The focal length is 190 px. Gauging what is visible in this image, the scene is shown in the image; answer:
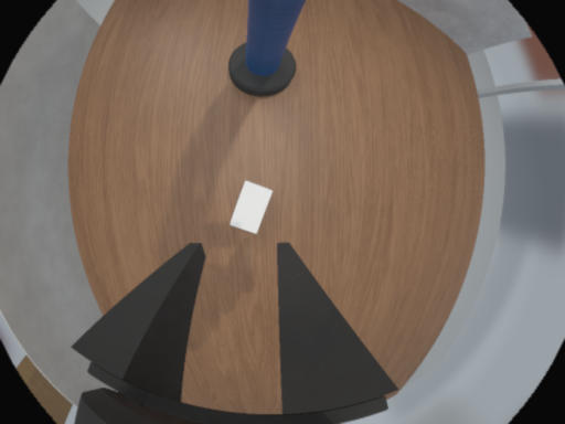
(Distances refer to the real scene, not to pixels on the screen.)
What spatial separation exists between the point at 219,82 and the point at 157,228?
8.52 inches

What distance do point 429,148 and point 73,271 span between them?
2.963ft

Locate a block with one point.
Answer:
(251, 207)

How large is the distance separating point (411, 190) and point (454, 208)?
0.192 metres

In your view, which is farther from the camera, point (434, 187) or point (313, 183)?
point (434, 187)

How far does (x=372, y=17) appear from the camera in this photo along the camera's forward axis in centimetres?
21.5

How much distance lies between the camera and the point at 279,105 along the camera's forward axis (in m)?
0.229

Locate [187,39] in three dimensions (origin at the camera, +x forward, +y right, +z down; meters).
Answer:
(0.179, -0.143, -0.259)

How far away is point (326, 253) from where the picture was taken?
28.4cm

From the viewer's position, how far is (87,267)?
0.685 ft

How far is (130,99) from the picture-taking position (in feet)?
0.600

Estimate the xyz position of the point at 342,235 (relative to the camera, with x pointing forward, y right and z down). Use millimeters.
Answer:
(283, 92, 36)

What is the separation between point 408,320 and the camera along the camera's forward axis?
1.258ft

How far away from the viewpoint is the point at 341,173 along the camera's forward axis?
264mm

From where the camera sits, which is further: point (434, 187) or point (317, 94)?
point (434, 187)

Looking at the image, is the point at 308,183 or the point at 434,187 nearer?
the point at 308,183

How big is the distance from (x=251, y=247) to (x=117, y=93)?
0.320 meters

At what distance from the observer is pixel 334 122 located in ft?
0.812
